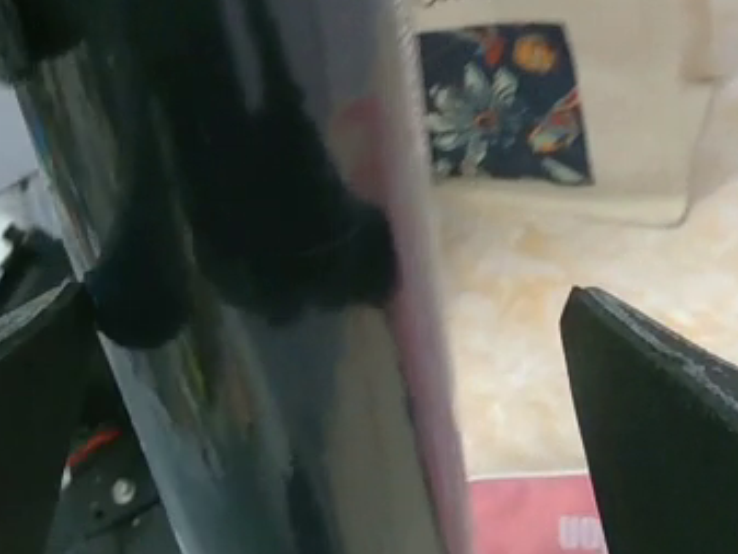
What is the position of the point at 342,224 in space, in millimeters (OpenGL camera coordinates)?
(-4, 8, -127)

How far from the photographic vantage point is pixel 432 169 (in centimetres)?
60.3

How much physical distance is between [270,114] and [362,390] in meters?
0.052

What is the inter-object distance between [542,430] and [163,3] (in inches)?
16.98

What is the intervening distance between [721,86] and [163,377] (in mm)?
571

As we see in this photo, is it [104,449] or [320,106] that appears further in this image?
[104,449]

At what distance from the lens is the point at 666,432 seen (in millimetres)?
109

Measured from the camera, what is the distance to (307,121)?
0.116 meters

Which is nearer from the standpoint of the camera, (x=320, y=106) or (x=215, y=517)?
(x=320, y=106)

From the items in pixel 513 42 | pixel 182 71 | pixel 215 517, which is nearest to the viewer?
pixel 182 71

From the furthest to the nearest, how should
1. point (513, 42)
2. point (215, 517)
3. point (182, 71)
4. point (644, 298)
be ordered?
point (644, 298), point (513, 42), point (215, 517), point (182, 71)

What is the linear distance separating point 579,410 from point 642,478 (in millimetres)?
31

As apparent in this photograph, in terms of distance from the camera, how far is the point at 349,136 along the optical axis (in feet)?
0.397

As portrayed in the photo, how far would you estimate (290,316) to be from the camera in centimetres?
13.0

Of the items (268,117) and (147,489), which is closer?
(268,117)

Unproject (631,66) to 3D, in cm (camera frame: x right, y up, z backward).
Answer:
(14.9, 11.9, -47.9)

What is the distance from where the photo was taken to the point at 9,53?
0.100m

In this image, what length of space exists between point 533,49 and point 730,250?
0.569ft

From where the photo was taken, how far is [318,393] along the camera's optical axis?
5.50 inches

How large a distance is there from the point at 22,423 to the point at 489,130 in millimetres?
470

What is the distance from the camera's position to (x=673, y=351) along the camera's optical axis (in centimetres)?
11.6

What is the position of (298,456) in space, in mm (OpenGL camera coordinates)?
(-12, -29, -145)

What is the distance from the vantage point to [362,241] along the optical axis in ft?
0.429
